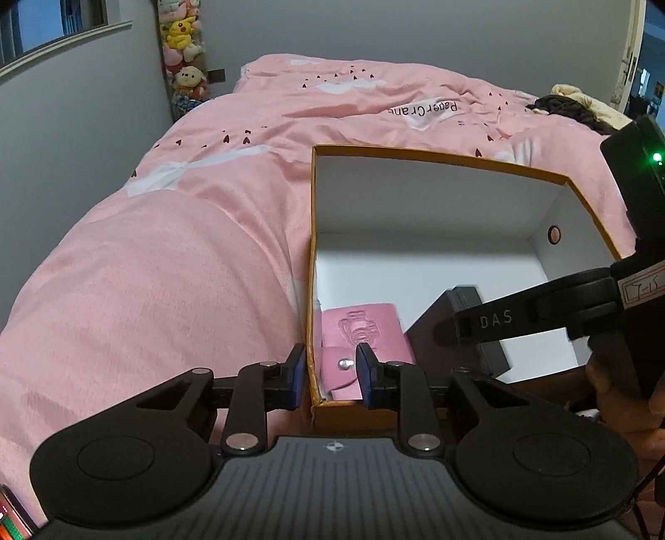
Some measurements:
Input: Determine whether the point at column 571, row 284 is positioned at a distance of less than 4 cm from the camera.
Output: No.
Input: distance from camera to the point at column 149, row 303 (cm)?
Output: Its depth is about 14.4 cm.
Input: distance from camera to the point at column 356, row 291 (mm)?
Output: It's about 306 mm away.
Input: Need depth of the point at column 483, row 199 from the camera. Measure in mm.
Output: That's 306 mm.
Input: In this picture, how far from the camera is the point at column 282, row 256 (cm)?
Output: Looks like 26.7 cm.
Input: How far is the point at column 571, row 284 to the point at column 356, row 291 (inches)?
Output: Somewhere around 8.9 in.
